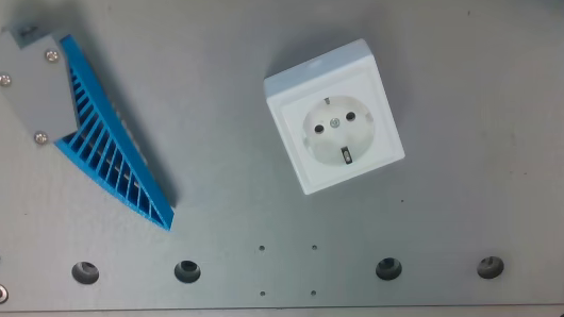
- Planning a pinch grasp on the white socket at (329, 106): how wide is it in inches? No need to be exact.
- approx. 2 inches
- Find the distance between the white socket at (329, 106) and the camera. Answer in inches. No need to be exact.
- approx. 14 inches
